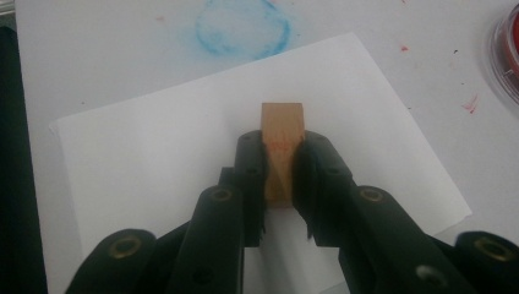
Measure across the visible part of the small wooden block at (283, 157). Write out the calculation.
Actual size: about 3.7 cm
Opposite edges: (283, 103), (283, 206)
Size in the image = 206 - 103 = 103 px
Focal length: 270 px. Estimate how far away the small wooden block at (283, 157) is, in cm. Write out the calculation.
Depth = focal length * actual size / size in the image = 270 * 3.7 / 103 = 9.7 cm
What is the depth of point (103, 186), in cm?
10.7
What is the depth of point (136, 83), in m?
0.123
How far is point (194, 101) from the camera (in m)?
0.122
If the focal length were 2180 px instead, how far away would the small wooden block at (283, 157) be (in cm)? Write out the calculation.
Depth = focal length * actual size / size in the image = 2180 * 3.7 / 103 = 78.3 cm
